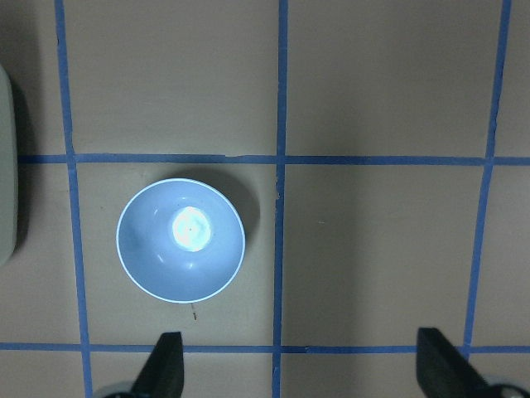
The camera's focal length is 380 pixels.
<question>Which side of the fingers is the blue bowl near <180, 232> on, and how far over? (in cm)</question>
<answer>11.7 centimeters left.</answer>
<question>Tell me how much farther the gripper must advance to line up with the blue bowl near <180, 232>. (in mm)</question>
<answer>293 millimeters.</answer>
